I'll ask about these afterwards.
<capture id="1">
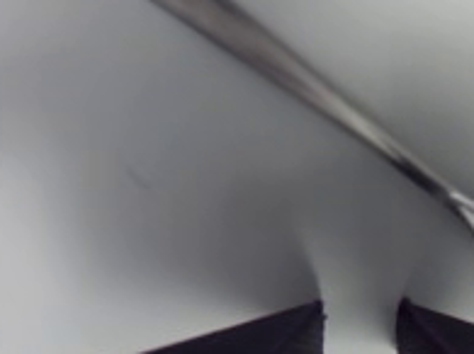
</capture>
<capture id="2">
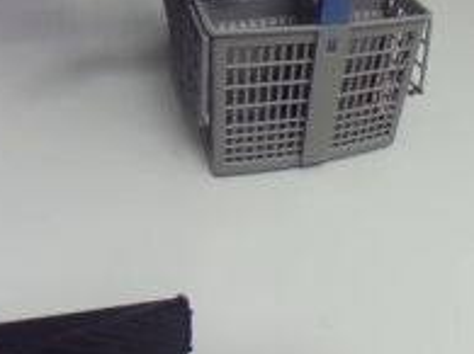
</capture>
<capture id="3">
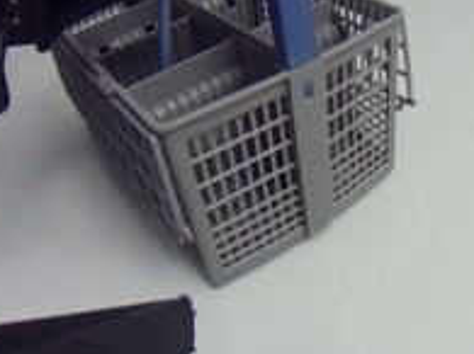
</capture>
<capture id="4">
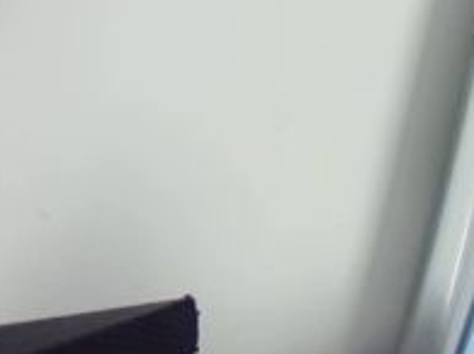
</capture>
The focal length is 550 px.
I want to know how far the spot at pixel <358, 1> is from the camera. About 23.3 cm
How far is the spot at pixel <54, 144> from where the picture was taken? About 24.3 cm
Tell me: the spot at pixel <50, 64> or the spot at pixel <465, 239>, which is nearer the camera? The spot at pixel <465, 239>
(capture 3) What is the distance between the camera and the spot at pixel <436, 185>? About 33.8 cm
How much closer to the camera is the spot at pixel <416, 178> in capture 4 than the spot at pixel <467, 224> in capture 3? 11.1 cm
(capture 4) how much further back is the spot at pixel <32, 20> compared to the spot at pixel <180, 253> About 6.5 cm
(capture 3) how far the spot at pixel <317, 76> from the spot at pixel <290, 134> About 3.2 cm
